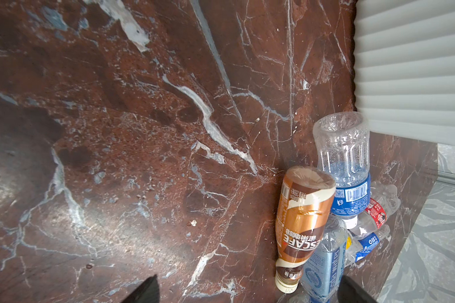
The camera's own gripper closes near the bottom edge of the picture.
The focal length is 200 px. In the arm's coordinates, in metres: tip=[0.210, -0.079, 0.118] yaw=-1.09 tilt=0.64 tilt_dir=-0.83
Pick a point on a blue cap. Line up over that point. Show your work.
Blue cap: pixel (314, 302)
Spot straight below the gripper: (173, 203)
Error right in the image ≈ 0.178 m
Error up in the image ≈ -0.191 m
Image right, in the arm's axes = (cos(yaw), sin(yaw)) = (cos(-1.09), sin(-1.09)) = (0.462, -0.887)
Image up, in the arm's axes = (-sin(yaw), cos(yaw)) = (0.887, 0.462)
Move = error right × image right + error up × image up = 0.178 × (0.462, -0.887) + (-0.191) × (0.887, 0.462) = (-0.087, -0.246) m
Goal = tip + move = (0.210, -0.079) + (-0.087, -0.246) = (0.123, -0.325) m
Length of the move = √((-0.087)² + (-0.246)²) = 0.261 m
Already lined up (within 0.02 m)? 0.261 ≥ 0.02, so no
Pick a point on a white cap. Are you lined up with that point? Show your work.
White cap: pixel (287, 288)
Spot straight below the gripper: (173, 203)
Error right in the image ≈ 0.130 m
Error up in the image ≈ -0.147 m
Image right, in the arm's axes = (cos(yaw), sin(yaw)) = (cos(-1.09), sin(-1.09)) = (0.462, -0.887)
Image up, in the arm's axes = (-sin(yaw), cos(yaw)) = (0.887, 0.462)
Move = error right × image right + error up × image up = 0.130 × (0.462, -0.887) + (-0.147) × (0.887, 0.462) = (-0.070, -0.183) m
Goal = tip + move = (0.210, -0.079) + (-0.070, -0.183) = (0.140, -0.262) m
Length of the move = √((-0.070)² + (-0.183)²) = 0.196 m
Lined up (within 0.02 m)? 0.196 ≥ 0.02, so no
